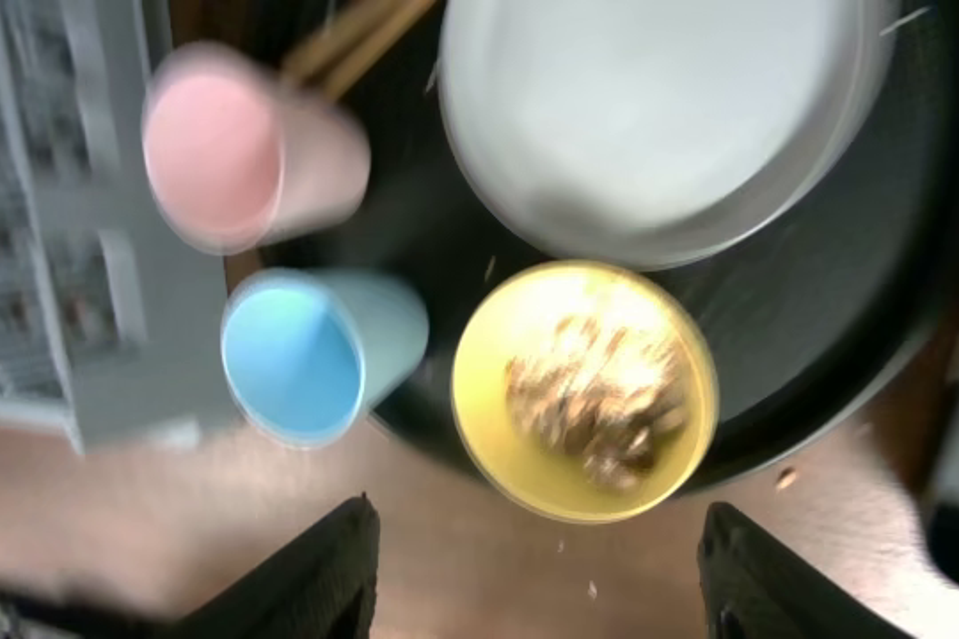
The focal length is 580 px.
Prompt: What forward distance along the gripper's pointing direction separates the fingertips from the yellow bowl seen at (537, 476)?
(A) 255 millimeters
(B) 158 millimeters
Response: (B)

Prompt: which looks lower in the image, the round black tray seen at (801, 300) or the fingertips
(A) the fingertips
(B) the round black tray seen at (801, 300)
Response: (A)

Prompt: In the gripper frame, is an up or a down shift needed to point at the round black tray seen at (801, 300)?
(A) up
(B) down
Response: (B)

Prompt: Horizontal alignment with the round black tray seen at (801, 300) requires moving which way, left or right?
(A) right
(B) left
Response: (A)

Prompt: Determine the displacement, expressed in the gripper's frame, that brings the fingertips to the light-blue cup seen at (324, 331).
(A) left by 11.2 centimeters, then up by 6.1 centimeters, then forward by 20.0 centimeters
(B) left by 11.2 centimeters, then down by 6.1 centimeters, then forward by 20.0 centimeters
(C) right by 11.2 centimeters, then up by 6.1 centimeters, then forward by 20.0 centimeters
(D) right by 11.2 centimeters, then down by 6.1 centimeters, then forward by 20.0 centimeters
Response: (B)

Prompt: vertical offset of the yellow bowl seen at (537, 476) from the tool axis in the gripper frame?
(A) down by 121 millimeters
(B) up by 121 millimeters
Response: (A)

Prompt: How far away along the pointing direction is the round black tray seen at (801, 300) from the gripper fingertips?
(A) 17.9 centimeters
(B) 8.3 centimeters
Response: (A)

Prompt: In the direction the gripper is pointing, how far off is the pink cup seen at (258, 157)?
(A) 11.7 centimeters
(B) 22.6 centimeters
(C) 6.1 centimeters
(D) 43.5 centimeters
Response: (B)

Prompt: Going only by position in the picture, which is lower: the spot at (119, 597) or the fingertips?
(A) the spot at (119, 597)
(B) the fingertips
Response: (A)

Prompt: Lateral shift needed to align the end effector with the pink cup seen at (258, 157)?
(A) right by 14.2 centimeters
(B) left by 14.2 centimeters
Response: (B)

